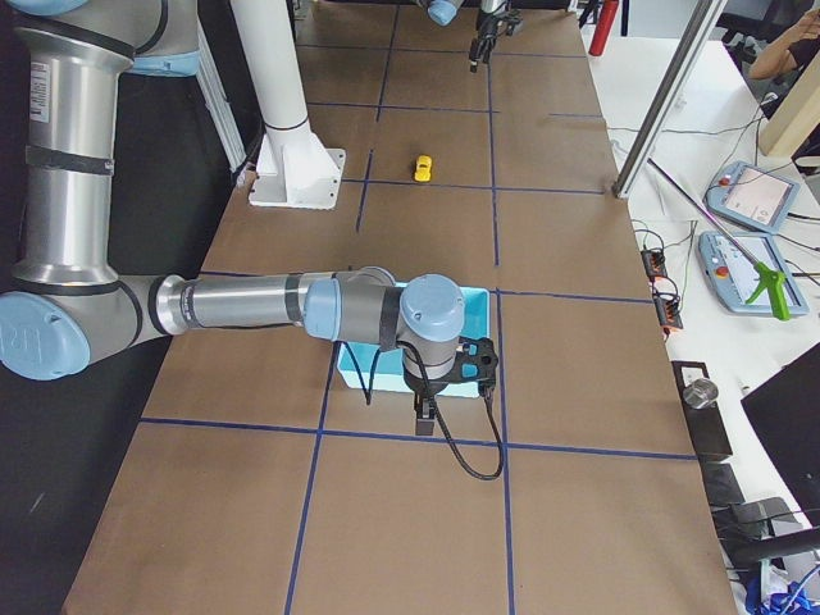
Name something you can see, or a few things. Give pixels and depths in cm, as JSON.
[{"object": "black monitor edge", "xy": [783, 411], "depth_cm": 90.5}, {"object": "wooden board", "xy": [796, 115], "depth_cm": 160.0}, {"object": "small metal cup", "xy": [701, 392], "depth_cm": 108.8}, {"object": "aluminium frame post", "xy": [666, 101], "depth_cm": 117.4}, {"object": "green handled grabber tool", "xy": [773, 279], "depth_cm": 124.2}, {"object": "red fire extinguisher", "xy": [606, 18], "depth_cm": 200.3}]
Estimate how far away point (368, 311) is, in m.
0.56
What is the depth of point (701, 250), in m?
1.44
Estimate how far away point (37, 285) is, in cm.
56.3
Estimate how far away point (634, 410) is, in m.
1.05
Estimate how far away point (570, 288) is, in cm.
124.6
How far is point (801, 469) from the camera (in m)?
0.88
